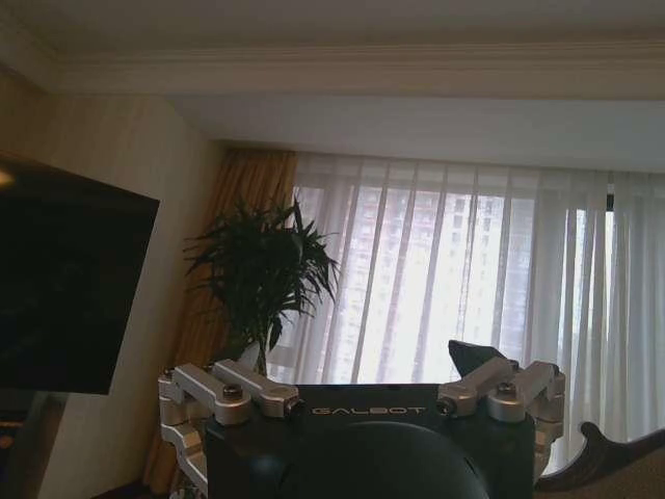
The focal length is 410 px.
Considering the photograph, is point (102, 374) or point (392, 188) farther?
point (392, 188)

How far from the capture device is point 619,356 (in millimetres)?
2159

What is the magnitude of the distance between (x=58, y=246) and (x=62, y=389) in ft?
1.969

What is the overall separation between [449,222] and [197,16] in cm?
174.0

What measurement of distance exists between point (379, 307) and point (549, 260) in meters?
1.016

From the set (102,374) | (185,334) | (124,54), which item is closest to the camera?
(102,374)

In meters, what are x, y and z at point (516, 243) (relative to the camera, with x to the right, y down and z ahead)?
(1.079, -0.058, 2.412)

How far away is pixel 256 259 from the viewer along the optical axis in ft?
5.960

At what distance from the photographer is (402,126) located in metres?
2.110

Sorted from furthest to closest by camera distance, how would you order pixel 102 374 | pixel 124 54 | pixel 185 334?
pixel 185 334
pixel 124 54
pixel 102 374

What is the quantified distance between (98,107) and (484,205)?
7.534 feet

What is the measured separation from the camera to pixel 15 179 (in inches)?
65.76

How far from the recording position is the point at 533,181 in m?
2.477

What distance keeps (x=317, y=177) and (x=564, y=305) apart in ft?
5.627

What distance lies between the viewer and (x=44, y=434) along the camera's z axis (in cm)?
187.0

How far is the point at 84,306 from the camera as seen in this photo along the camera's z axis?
5.810ft

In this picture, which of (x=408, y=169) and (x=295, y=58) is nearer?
(x=295, y=58)

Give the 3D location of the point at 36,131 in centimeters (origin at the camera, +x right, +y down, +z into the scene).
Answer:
(-168.7, -69.2, 230.1)

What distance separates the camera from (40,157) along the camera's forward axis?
7.347ft

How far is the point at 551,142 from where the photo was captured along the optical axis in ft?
6.690

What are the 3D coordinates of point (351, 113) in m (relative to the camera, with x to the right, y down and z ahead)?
(0.087, -0.704, 2.061)

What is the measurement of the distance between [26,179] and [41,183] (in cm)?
5.1

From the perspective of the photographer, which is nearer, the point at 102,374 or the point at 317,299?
the point at 102,374
